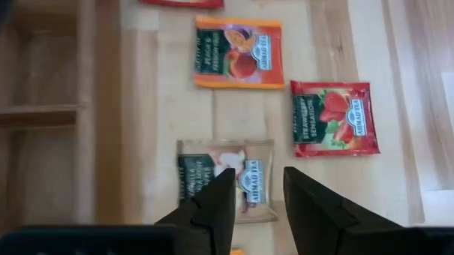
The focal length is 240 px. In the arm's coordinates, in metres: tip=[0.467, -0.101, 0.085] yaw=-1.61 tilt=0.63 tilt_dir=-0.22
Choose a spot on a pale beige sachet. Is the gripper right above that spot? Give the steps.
Pale beige sachet: at (229, 160)
Where the gripper would land: (240, 189)
Offset right in the picture ≈ -0.008 m
Offset up in the picture ≈ 0.023 m
Picture right, in the arm's axes = (cos(yaw), sin(yaw)) = (cos(-1.61), sin(-1.61)) = (-0.039, -0.999)
Picture up, in the arm's axes = (-sin(yaw), cos(yaw)) = (0.999, -0.039)
Move = offset right * picture right + offset up * picture up = -0.008 * (-0.039, -0.999) + 0.023 * (0.999, -0.039) = (0.023, 0.007) m
Goal = tip + move = (0.467, -0.101) + (0.023, 0.007) = (0.490, -0.094) m
Length of the move = sqrt(0.023^2 + 0.007^2) = 0.024 m
Lined up (within 0.02 m)? 0.024 >= 0.02, so no
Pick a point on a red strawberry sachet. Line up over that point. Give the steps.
Red strawberry sachet: at (333, 118)
Where the gripper would land: (240, 189)
Offset right in the picture ≈ 0.080 m
Offset up in the picture ≈ 0.058 m
Picture right, in the arm's axes = (cos(yaw), sin(yaw)) = (cos(-1.61), sin(-1.61)) = (-0.039, -0.999)
Picture up, in the arm's axes = (-sin(yaw), cos(yaw)) = (0.999, -0.039)
Move = offset right * picture right + offset up * picture up = 0.080 * (-0.039, -0.999) + 0.058 * (0.999, -0.039) = (0.055, -0.082) m
Goal = tip + move = (0.467, -0.101) + (0.055, -0.082) = (0.522, -0.183) m
Length of the move = sqrt(0.055^2 + (-0.082)^2) = 0.099 m
Lined up before moving (within 0.02 m)? 0.099 >= 0.02, so no
